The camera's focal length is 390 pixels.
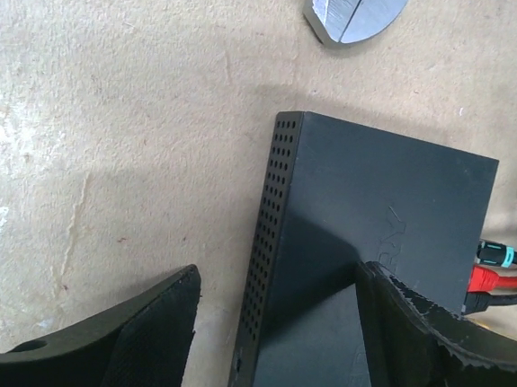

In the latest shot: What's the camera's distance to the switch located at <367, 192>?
143 millimeters
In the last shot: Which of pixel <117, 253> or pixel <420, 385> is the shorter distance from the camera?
Pixel <420, 385>
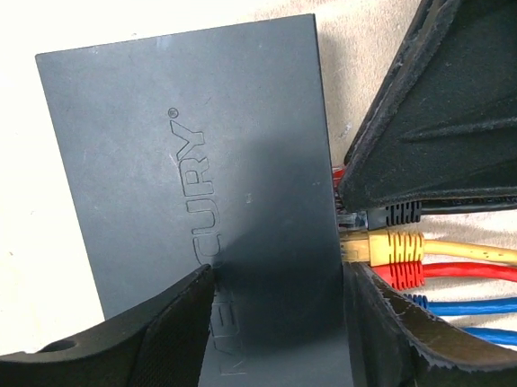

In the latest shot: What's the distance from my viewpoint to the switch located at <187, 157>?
146 millimeters
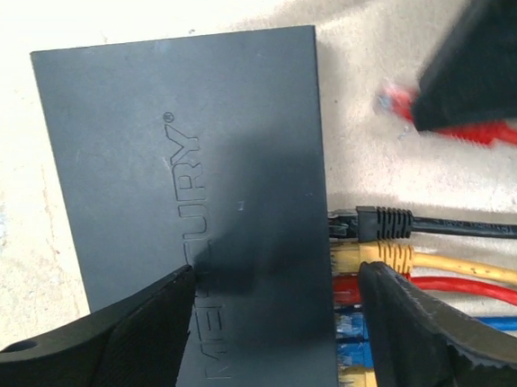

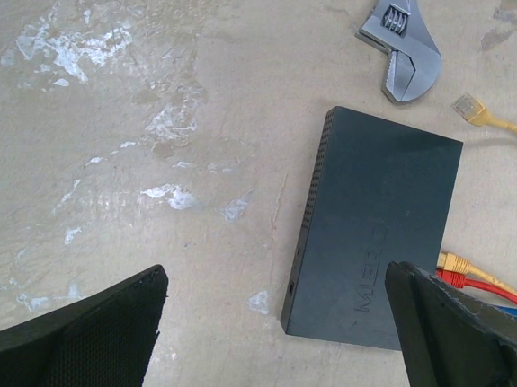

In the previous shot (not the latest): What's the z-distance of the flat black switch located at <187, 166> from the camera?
146 millimeters
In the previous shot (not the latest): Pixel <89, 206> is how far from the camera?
155 millimeters
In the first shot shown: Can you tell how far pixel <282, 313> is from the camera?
140 millimeters
